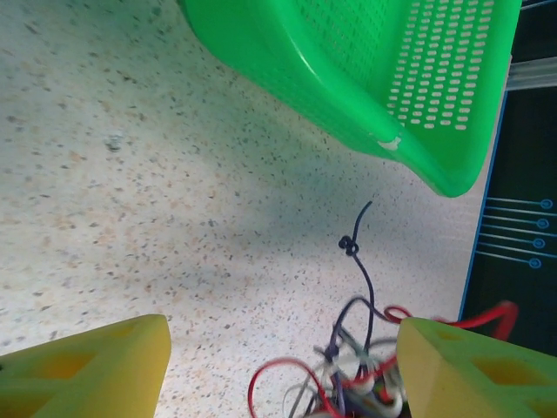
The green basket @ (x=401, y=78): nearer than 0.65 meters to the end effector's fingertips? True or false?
true

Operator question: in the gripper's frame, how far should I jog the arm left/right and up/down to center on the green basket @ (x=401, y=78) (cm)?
10.5 to the right, then 3.9 up

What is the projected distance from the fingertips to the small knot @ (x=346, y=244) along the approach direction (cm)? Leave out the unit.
20.4

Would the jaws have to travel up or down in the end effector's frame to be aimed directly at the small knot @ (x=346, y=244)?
down

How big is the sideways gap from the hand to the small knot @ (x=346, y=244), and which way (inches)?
2.3 to the right

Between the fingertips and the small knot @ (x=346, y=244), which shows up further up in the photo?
the small knot @ (x=346, y=244)

